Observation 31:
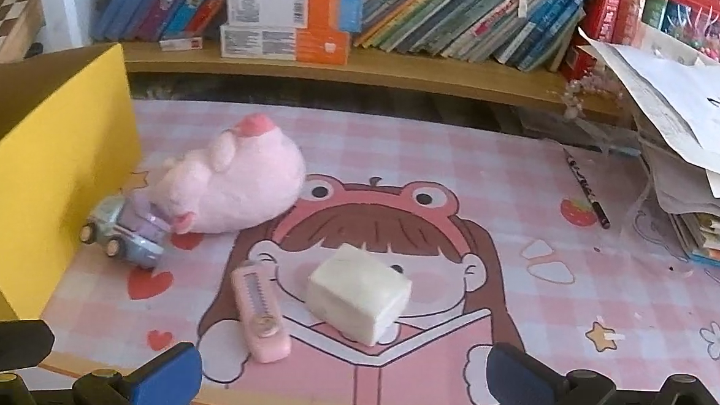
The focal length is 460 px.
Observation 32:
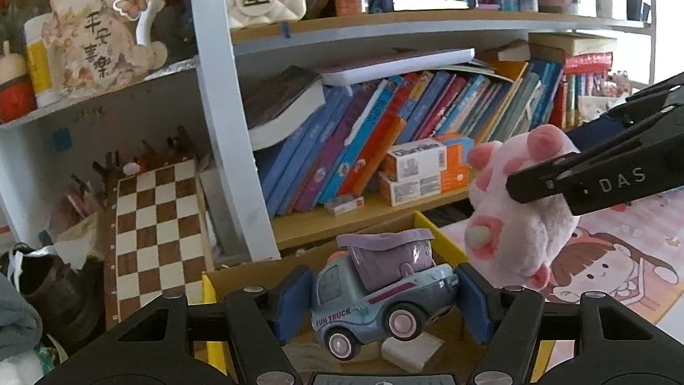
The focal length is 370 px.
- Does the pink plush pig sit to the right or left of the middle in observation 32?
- Right
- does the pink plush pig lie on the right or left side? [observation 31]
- Left
